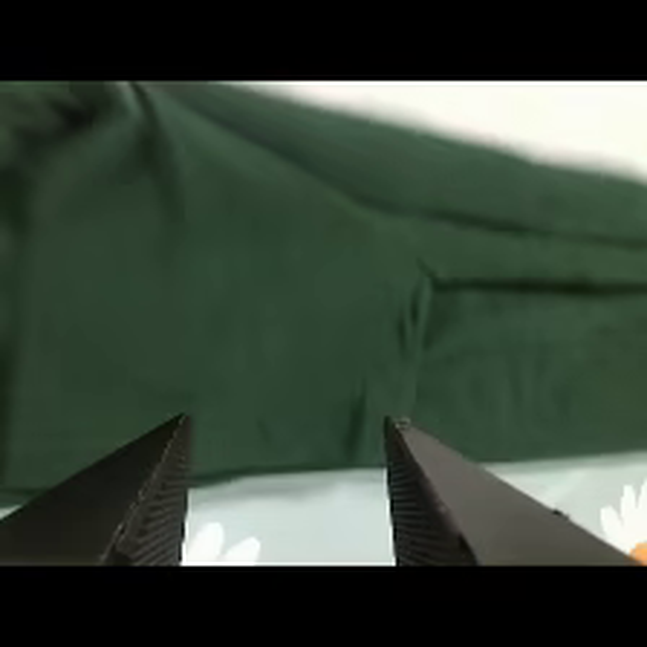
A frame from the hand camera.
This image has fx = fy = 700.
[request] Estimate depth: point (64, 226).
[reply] Close to 279 mm.
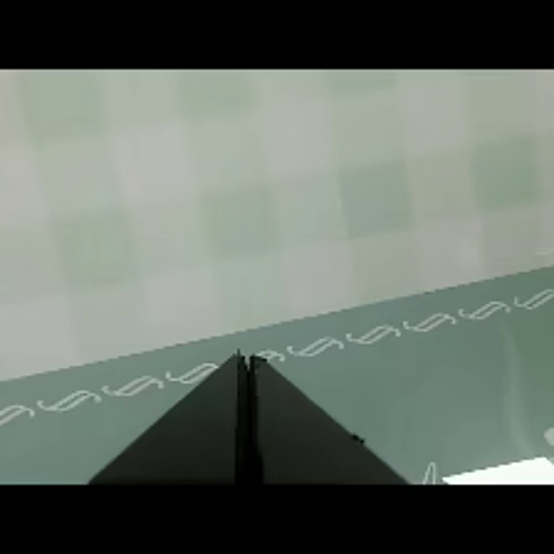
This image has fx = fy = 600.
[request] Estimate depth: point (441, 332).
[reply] Close to 352 mm.
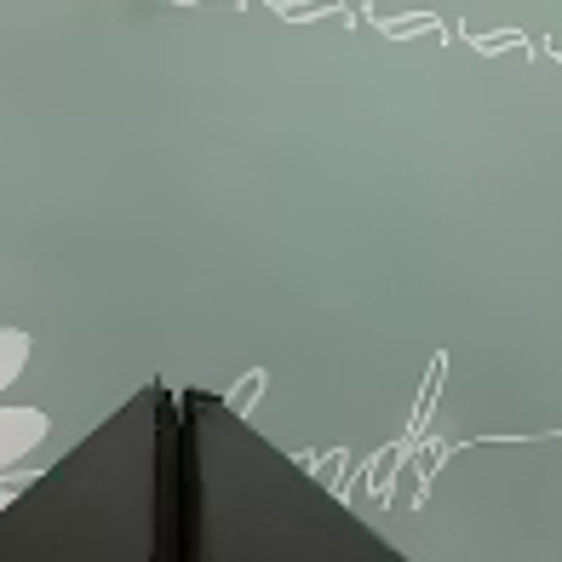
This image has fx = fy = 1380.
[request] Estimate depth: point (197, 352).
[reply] Close to 334 mm.
